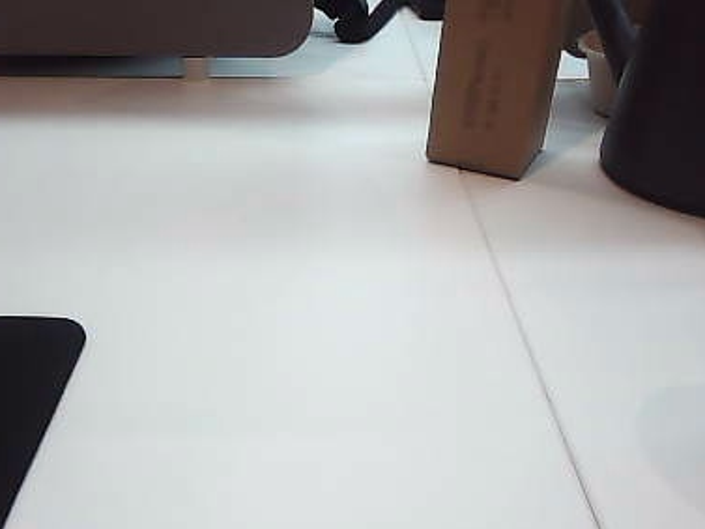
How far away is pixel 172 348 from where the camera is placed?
38.7 centimetres

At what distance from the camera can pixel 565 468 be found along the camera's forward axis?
1.077ft

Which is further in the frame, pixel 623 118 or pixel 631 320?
pixel 623 118

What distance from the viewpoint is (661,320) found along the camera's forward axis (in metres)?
0.428

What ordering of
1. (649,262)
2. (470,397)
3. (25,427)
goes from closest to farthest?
(25,427) → (470,397) → (649,262)

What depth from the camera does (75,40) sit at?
0.719 metres

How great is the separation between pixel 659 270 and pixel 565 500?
202 millimetres

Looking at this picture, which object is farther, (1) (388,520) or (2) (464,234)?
(2) (464,234)

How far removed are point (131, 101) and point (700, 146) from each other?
16.69 inches

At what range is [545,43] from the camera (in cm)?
53.3

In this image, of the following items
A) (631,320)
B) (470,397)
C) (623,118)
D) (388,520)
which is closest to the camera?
(388,520)

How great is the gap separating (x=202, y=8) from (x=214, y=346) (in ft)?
1.341

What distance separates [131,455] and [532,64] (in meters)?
0.352

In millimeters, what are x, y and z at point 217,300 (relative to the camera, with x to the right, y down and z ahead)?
(-68, 18, 428)

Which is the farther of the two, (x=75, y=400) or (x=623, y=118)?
(x=623, y=118)

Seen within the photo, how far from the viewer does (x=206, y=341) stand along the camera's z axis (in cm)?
39.5

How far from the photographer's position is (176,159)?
591 millimetres

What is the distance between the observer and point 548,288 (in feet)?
1.483

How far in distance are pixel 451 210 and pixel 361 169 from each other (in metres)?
0.083

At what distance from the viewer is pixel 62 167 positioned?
1.869ft

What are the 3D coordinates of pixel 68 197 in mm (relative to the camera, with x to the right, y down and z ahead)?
(-177, -42, 528)

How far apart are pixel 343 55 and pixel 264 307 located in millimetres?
469

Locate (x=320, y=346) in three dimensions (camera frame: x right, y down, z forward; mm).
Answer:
(-15, 38, 394)
